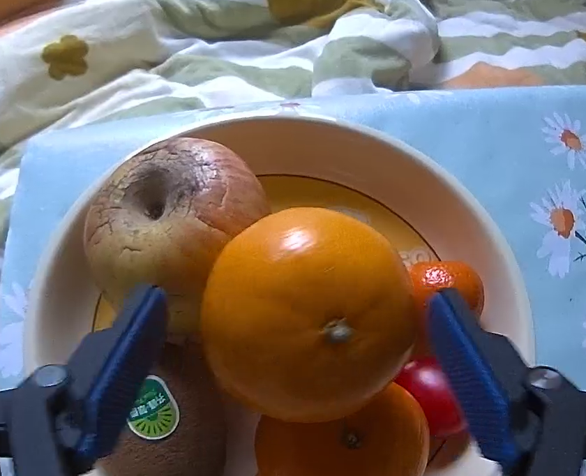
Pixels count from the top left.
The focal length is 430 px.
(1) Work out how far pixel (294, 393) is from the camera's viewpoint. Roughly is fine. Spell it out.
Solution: Ninety-eight millimetres
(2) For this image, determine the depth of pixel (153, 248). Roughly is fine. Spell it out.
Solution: One hundred twenty-seven millimetres
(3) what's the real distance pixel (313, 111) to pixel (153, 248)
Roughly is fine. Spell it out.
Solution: One hundred fifty-five millimetres
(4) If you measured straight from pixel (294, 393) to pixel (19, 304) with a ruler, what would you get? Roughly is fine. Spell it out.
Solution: One hundred fifty-five millimetres
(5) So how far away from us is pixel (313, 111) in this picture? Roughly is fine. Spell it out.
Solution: Two hundred forty-nine millimetres
